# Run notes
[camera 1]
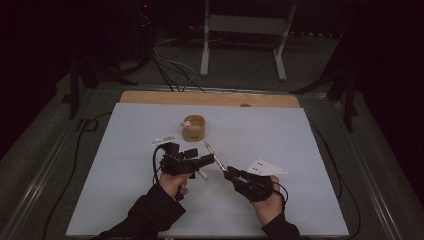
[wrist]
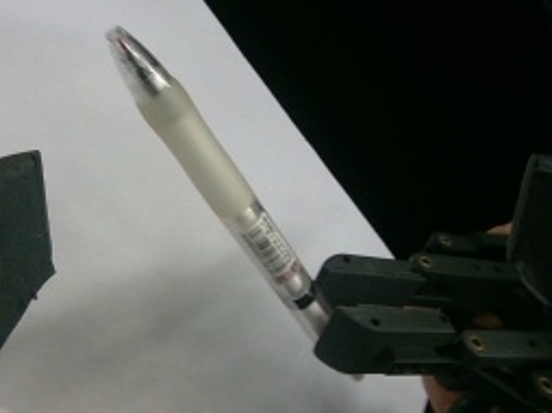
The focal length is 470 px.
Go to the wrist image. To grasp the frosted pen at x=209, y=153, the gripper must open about 1.2 centimeters.
